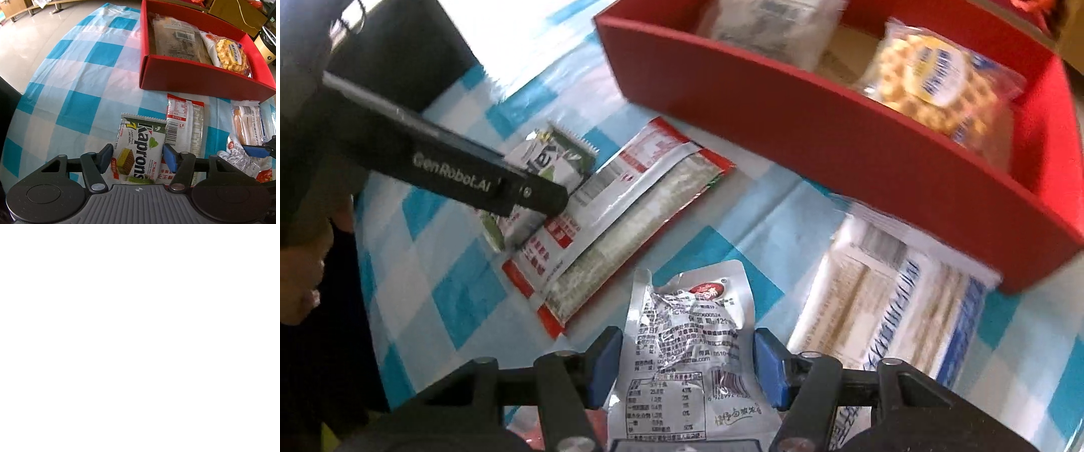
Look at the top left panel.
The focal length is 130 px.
Query: What is the depth value of the red box seen at (202, 81)?
Result: 16.5 centimeters from the camera.
Query: I want to know how far point (96, 61) is from the desk seen at (75, 84).
Result: It comes to 5.2 centimeters.
Query: Need depth of the desk seen at (75, 84) from the camera.
Result: The depth is 19.1 centimeters.
Query: I'd like to know the distance between point (85, 167) and the red box seen at (202, 81).
Result: Around 16.8 centimeters.
Query: From the camera, how far is point (77, 29)?
Result: The camera is 24.1 centimeters from point (77, 29).
Query: Is point (85, 167) at a shallower depth than point (248, 117)?
Result: yep
Query: Checking: how far is point (136, 23) from my camera right now?
Result: 26.1 centimeters or so.
